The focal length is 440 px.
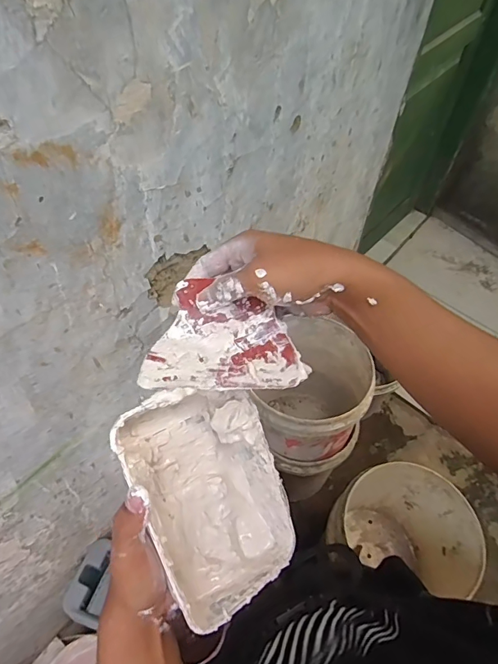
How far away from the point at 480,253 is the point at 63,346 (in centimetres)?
223.3

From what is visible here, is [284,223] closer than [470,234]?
Yes

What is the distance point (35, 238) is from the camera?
0.45 m

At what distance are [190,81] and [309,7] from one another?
0.23 metres

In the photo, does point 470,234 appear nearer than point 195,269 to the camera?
No

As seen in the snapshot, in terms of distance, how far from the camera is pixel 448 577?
1.15m

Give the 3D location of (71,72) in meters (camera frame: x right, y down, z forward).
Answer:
(-0.156, -0.228, 0.386)

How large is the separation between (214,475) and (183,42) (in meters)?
0.44

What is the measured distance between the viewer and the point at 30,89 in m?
0.37

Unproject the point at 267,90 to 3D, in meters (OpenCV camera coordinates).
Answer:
(0.027, -0.341, 0.620)

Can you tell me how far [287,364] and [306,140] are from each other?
0.60m

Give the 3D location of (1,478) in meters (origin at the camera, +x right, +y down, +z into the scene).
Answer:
(-0.355, 0.210, 0.631)

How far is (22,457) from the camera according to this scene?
638mm

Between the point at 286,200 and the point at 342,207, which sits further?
the point at 342,207

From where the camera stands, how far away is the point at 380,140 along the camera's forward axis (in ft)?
3.55

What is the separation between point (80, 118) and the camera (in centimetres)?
41.7

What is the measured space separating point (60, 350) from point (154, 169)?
263 millimetres

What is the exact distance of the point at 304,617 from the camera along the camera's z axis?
42.5 centimetres

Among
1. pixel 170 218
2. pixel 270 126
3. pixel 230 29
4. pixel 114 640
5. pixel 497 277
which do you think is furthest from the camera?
pixel 497 277

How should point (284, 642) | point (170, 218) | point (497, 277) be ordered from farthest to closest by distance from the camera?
point (497, 277) → point (170, 218) → point (284, 642)

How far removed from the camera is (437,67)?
157.4 cm

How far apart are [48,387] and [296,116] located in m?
0.56

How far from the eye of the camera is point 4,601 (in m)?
0.86
